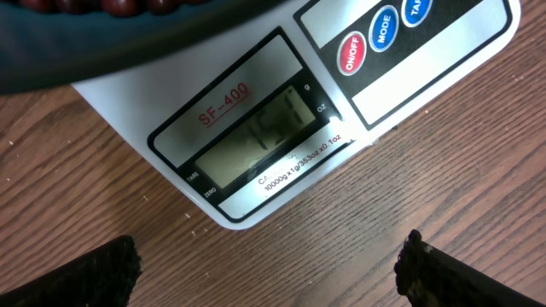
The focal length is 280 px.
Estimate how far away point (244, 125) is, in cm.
11.2
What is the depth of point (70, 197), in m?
0.138
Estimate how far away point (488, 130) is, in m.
0.136
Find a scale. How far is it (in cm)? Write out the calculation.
Pixel: (252, 110)
Edge pixels: (148, 160), (519, 18)
Size in pixels = √((519 - 148)² + (160 - 18)²) = 397 px
True size ≈ 15.6 cm
Distance = focal length × true size / size in pixels = 280 × 15.6 / 397 = 11.0 cm
